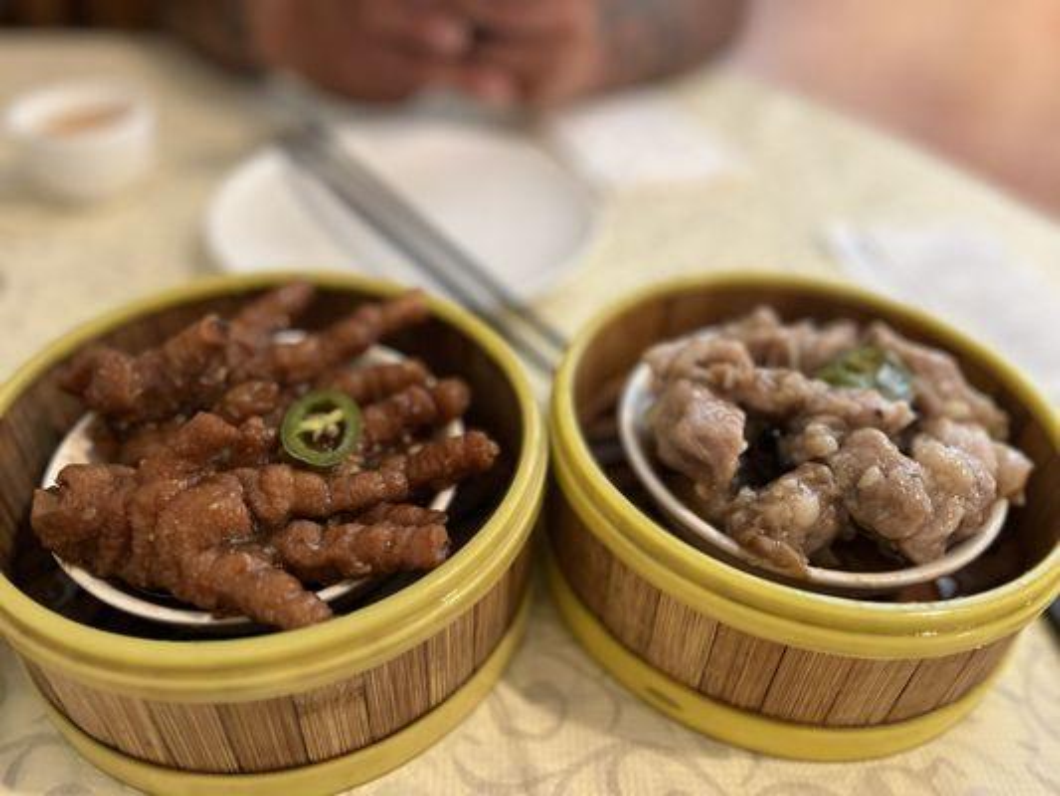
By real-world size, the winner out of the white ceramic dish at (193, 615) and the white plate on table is the white plate on table.
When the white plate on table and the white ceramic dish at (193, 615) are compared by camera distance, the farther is the white plate on table.
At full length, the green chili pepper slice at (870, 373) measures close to 0.025 m.
